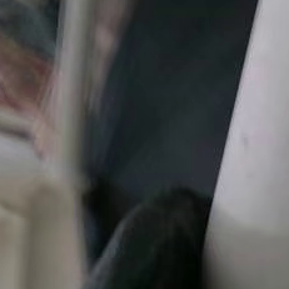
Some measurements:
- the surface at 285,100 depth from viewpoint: 6 cm
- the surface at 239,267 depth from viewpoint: 7 cm
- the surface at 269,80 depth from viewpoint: 7 cm
